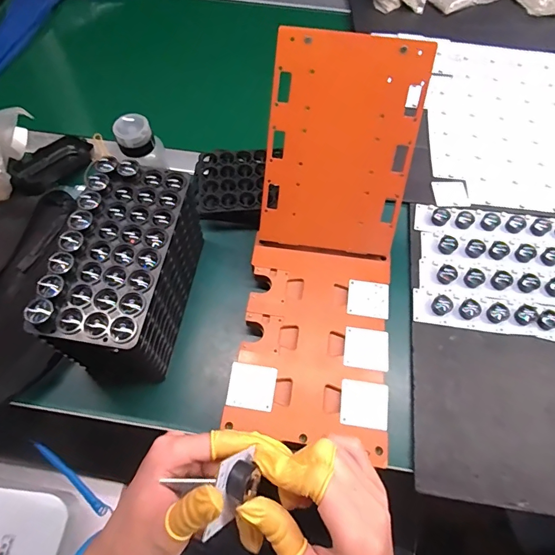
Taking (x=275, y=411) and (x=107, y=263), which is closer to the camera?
(x=107, y=263)

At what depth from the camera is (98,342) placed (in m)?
0.353

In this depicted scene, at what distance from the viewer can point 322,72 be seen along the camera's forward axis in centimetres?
42.0

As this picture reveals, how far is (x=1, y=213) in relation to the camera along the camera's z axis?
51.3 cm

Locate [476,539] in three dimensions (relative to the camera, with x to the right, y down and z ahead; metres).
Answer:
(0.399, 0.526, 0.866)

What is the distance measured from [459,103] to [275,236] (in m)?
0.419

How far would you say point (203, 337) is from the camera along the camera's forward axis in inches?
19.81

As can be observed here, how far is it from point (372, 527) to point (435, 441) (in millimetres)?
235

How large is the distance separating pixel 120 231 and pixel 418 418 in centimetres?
37.2

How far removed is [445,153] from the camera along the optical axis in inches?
24.58

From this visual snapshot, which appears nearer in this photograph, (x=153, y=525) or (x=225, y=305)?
(x=153, y=525)

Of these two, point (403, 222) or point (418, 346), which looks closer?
point (418, 346)

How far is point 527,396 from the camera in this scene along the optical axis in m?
0.478

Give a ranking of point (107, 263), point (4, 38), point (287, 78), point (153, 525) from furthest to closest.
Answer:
point (4, 38), point (287, 78), point (107, 263), point (153, 525)

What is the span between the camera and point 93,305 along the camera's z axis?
36.7 centimetres

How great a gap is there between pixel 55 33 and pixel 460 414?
95.7cm

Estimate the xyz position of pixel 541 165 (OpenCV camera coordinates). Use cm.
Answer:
(39.6, -16.9, 61.9)

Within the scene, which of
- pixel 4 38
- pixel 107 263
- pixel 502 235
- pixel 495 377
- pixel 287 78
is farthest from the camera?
pixel 4 38

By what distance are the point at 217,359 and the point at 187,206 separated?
18.4 centimetres

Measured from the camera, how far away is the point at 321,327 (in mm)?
473

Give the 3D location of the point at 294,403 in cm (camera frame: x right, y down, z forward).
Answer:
(1.8, 13.1, 43.8)

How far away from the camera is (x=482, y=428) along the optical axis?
0.457 metres

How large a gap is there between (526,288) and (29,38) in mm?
908
